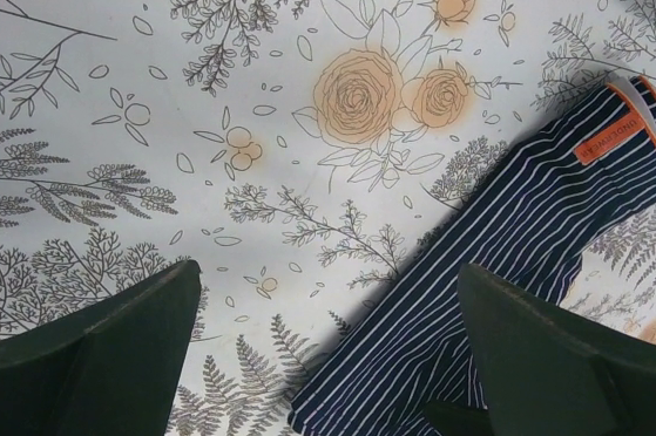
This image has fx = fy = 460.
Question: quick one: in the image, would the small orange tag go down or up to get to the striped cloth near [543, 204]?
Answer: down

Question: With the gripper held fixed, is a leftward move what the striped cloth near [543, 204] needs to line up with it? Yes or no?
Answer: yes

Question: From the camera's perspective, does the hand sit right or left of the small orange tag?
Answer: left

